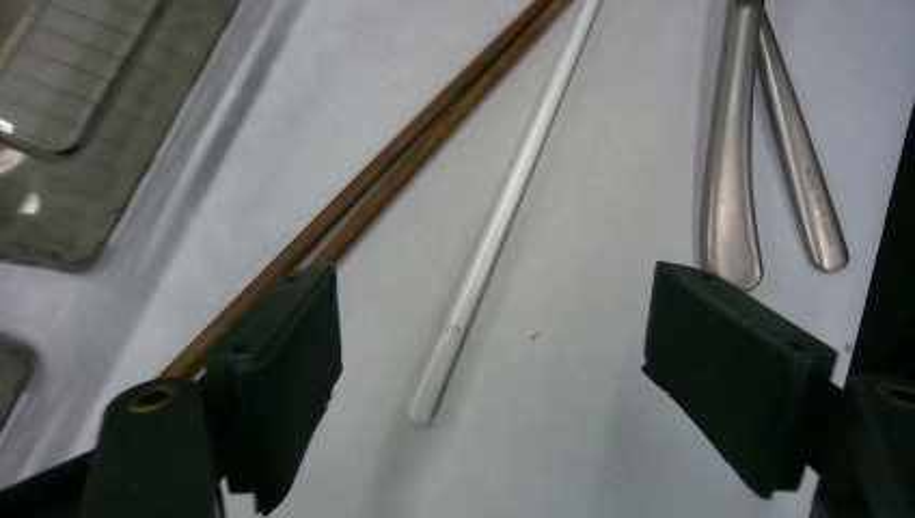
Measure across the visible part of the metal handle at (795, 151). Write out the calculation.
True span ≈ 9.0 cm
Edges: (759, 40), (833, 268)
Apparent span = √((833 - 759)² + (268 - 40)²) = 240 px
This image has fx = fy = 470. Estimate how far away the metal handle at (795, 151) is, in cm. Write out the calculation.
Depth = focal length · true span / apparent span = 470 · 9.0 / 240 = 17.6 cm
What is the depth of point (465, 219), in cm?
17.1
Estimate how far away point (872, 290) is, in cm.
16.7
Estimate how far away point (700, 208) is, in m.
0.172
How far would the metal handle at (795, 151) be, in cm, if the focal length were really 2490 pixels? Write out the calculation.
Depth = focal length · true span / apparent span = 2490 · 9.0 / 240 = 93.4 cm
